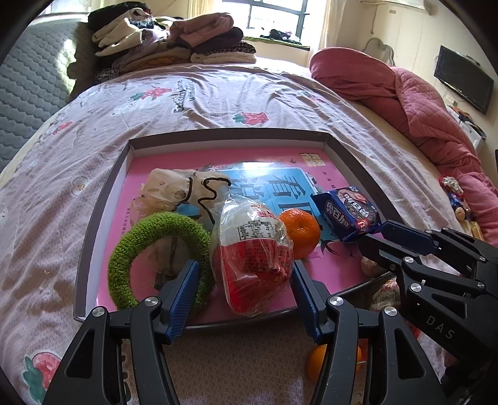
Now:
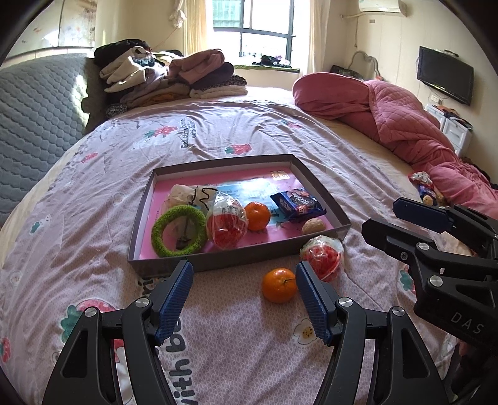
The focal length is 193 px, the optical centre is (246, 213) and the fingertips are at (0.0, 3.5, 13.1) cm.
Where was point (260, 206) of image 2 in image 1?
[307, 220]
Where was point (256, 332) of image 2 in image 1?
out of view
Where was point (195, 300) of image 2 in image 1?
[196, 388]
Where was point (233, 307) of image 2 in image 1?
[260, 397]
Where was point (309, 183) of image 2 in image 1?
[355, 179]
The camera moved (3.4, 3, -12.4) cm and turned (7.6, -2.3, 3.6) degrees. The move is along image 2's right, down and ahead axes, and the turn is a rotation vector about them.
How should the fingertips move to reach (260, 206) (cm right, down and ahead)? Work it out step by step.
Same point in image 1: (307, 220)
Lens distortion: small
Corrected for the turn = (307, 220) rotated by (-7.6, 2.3, -3.6) degrees = (318, 242)
Shift in x = 318 - 260 = 58 px
Pixels from centre = 318 - 246 = 72 px
Depth = (focal length * move right - pixels from centre * move ahead) / shift = (193 * 3.4 - 72 * (-12.4)) / 58 = (656.2 - (-892.8)) / 58 = 1549 / 58 = 26.7 cm
Right of the camera: about 2.1 cm
Down from the camera: about -1.0 cm
From the fingertips = (right, down, depth) - fingertips = (2.1, -1.0, 26.7) - (0.0, 3.5, 13.1) = (2.1, -4.5, 13.6) cm
Between the fingers? no
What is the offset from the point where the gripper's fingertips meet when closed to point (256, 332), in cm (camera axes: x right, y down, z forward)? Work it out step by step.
Same point in image 1: out of view, so can't triangulate
Depth: about 17.0 cm
Right of the camera: about 1.0 cm
Down from the camera: about 12.1 cm
From the fingertips = (right, down, depth) - fingertips = (1.0, 12.1, 17.0) - (0.0, 3.5, 13.1) = (1.0, 8.6, 3.9) cm
Between the fingers? no
